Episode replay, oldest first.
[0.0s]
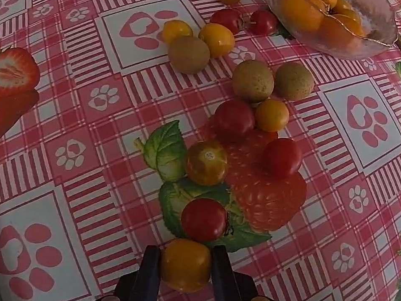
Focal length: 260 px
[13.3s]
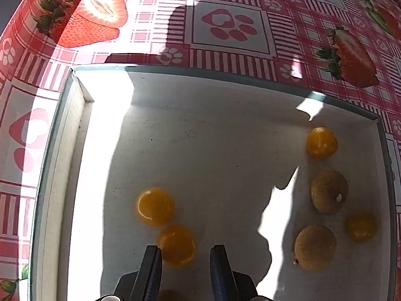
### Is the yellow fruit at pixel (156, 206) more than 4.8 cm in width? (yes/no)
no

